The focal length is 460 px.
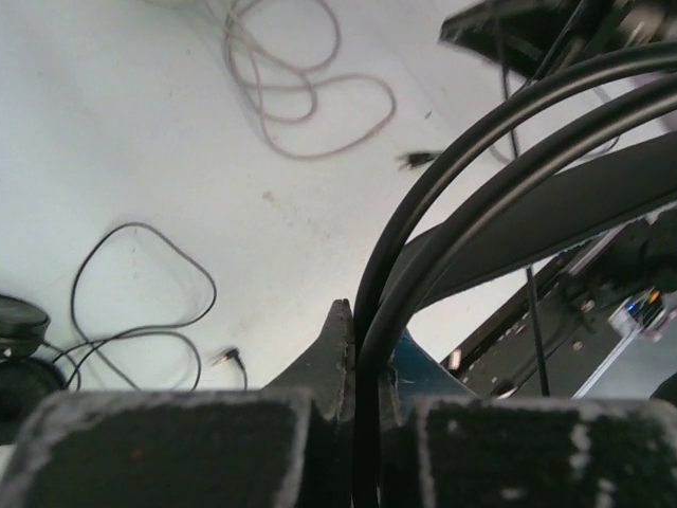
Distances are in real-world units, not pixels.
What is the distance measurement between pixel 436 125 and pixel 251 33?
0.25 metres

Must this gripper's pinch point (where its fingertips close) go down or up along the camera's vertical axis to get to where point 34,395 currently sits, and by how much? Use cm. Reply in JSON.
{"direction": "down", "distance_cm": 9.6}

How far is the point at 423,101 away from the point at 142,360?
17.63 inches

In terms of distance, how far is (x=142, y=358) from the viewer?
17.73 inches

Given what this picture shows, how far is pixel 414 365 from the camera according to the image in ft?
0.29

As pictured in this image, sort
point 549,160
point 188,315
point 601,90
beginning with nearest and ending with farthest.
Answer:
point 549,160 → point 188,315 → point 601,90

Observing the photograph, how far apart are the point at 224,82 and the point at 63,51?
0.16 m

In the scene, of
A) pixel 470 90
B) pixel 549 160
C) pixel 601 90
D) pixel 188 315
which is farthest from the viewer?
pixel 601 90

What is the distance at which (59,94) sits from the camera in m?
0.48

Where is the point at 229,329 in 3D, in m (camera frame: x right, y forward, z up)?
(-0.110, 0.474, -0.077)

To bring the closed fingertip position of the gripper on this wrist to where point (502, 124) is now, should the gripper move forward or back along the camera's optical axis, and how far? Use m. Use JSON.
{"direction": "back", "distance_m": 0.050}

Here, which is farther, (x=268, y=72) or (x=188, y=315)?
(x=268, y=72)

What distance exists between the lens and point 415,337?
1.707 ft

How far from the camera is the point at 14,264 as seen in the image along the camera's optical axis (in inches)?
17.44

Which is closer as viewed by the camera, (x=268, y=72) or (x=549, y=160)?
(x=549, y=160)

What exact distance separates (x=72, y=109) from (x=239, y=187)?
0.18m

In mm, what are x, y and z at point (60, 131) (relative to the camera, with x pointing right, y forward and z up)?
(-277, 477, 122)

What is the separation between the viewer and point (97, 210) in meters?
0.47

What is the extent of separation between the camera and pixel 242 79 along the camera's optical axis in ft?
1.76

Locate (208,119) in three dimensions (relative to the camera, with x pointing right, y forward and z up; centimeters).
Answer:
(-14.2, 51.6, 14.9)

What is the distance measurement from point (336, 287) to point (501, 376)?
0.23 metres

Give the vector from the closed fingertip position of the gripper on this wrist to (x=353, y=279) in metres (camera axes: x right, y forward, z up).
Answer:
(0.008, 0.368, -0.011)

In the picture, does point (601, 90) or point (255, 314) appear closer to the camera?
point (255, 314)

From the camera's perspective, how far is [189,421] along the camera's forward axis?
0.03 m

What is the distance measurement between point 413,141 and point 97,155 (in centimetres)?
35.4

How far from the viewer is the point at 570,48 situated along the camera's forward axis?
29.8 centimetres

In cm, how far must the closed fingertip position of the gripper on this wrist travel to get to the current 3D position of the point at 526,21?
27.1
